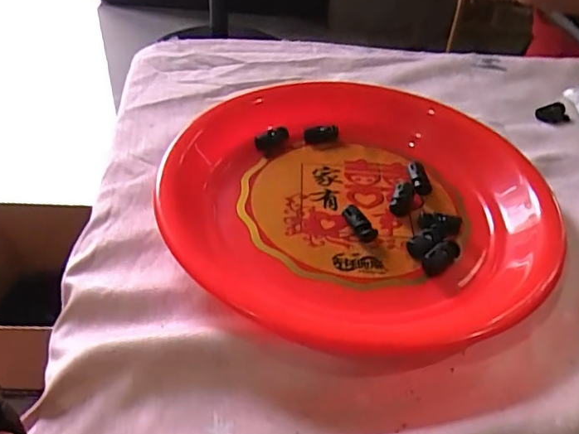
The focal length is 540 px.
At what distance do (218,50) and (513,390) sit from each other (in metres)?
0.398

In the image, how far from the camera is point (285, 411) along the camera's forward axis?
0.271 m

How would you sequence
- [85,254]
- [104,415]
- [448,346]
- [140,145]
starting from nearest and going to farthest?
[104,415] < [448,346] < [85,254] < [140,145]

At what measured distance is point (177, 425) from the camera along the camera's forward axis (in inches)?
10.29

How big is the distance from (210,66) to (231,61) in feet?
0.067

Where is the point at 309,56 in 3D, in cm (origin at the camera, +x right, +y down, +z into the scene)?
(2.0, -15.7, 52.6)

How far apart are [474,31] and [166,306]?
1.153m

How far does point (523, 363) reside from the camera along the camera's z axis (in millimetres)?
298

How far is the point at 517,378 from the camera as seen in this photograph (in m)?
0.293

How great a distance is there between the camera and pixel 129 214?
361mm

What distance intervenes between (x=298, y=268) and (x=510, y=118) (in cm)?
25.7

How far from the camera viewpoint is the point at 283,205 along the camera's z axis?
366mm

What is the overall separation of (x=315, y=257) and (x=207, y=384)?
0.348 ft

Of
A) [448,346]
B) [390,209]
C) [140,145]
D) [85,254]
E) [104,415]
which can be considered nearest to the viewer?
[104,415]

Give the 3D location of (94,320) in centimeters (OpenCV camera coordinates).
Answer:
(-10.8, 5.7, 29.8)

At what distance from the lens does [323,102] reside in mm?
451

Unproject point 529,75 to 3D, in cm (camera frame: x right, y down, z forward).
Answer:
(23.3, -13.7, 52.5)

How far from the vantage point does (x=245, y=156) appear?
40.9 cm

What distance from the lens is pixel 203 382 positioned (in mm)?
274

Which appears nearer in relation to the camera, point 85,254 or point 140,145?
point 85,254

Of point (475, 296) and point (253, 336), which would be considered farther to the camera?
point (475, 296)

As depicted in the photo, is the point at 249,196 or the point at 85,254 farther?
the point at 249,196

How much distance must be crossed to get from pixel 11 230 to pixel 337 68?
0.593 metres
